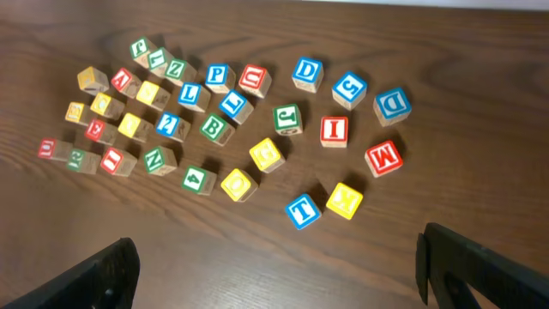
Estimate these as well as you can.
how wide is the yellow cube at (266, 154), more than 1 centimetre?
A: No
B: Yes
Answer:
B
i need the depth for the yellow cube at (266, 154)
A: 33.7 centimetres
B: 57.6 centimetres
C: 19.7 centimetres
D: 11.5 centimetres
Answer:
A
